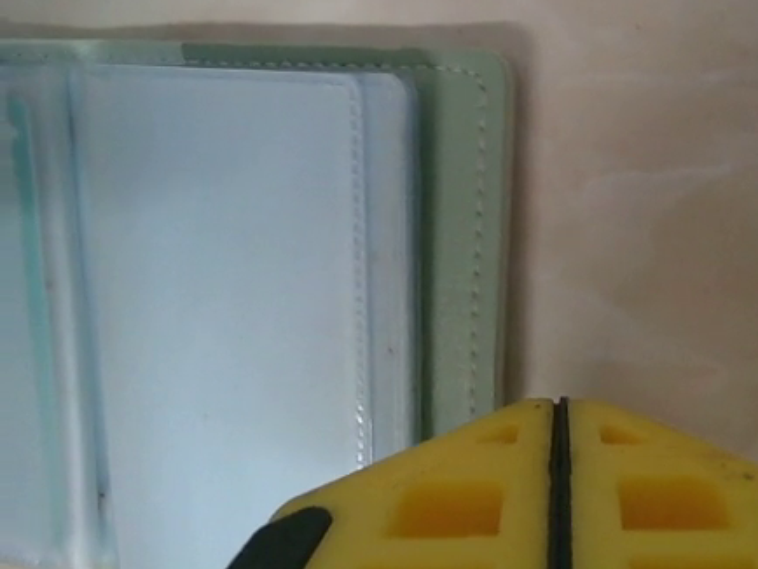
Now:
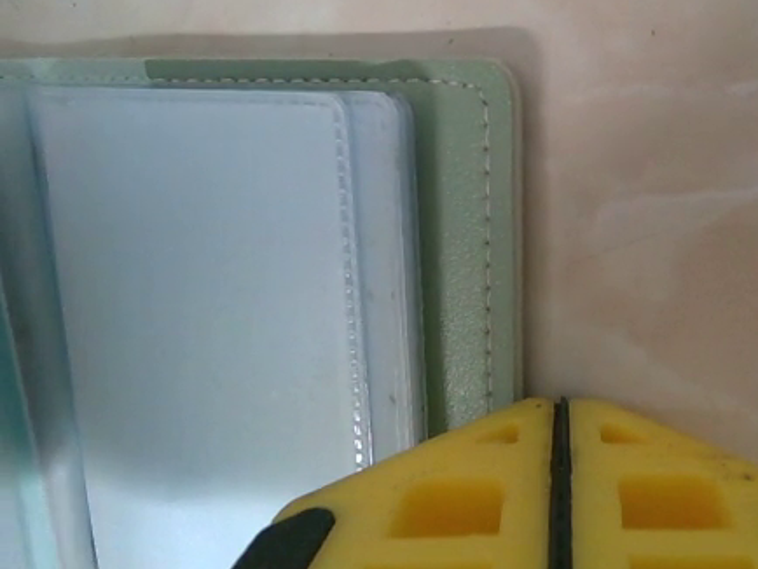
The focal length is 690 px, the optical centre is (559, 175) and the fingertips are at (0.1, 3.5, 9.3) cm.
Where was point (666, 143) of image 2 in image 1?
[645, 125]
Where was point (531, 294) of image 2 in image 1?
[519, 256]
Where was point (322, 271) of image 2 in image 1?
[331, 237]
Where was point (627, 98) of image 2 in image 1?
[613, 84]
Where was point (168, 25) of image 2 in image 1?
[204, 12]
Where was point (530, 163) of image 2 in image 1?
[521, 142]
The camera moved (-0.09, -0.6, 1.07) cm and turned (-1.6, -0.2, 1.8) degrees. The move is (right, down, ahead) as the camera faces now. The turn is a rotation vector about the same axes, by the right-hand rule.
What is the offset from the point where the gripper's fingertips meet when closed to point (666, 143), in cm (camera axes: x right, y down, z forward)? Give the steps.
Match in image 1: (645, 125)
Lens distortion: small
Corrected for the turn = (645, 125) rotated by (1.6, 0.2, -1.8) degrees = (646, 103)
Disparity in y = 103 - 143 = -40 px
Pixels from centre = 103 - 175 = -72 px
Depth = (focal length * move down - pixels from centre * move ahead) / disparity = (690 * (-0.6) - (-72) * 1.07) / (-40) = (-414 - (-77.04)) / (-40) = -336.96 / (-40) = 8.4 cm
Right of the camera = (x - centre x) * depth / focal length = (666 - 559) * 8.4 / 690 = 1.3 cm
Down from the camera = (y - centre y) * depth / focal length = (143 - 175) * 8.4 / 690 = -0.4 cm
Offset = (right, down, depth) - fingertips = (1.3, -0.4, 8.4) - (0.1, 3.5, 9.3) = (1.2, -3.9, -0.9) cm
Between the fingers? no
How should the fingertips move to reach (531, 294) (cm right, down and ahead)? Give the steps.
Match in image 1: (519, 256)
Lens distortion: small
Corrected for the turn = (519, 256) rotated by (1.6, 0.2, -1.8) degrees = (524, 238)
Disparity in y = 238 - 294 = -56 px
Pixels from centre = 238 - 175 = 63 px
Depth = (focal length * move down - pixels from centre * move ahead) / disparity = (690 * (-0.6) - 63 * 1.07) / (-56) = (-414 - 67.41) / (-56) = -481.41 / (-56) = 8.6 cm
Right of the camera = (x - centre x) * depth / focal length = (531 - 559) * 8.6 / 690 = -0.3 cm
Down from the camera = (y - centre y) * depth / focal length = (294 - 175) * 8.6 / 690 = 1.5 cm
Offset = (right, down, depth) - fingertips = (-0.3, 1.5, 8.6) - (0.1, 3.5, 9.3) = (-0.4, -2.0, -0.7) cm
Between the fingers? no
